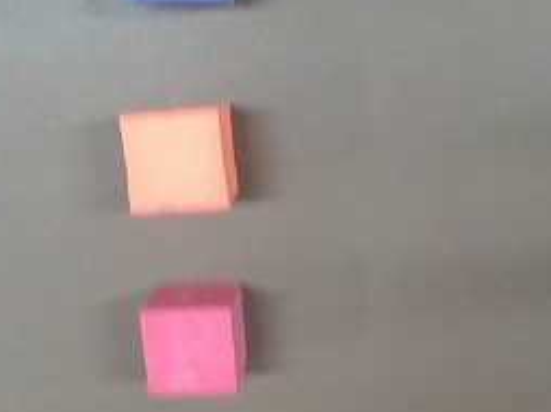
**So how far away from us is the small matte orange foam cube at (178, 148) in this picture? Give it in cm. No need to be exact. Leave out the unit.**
51

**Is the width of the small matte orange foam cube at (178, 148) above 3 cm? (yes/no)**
yes

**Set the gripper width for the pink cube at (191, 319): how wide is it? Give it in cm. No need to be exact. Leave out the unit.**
6

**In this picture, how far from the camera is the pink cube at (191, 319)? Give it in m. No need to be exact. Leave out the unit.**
0.54

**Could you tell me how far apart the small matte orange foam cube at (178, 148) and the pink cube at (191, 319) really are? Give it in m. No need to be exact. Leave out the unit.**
0.11

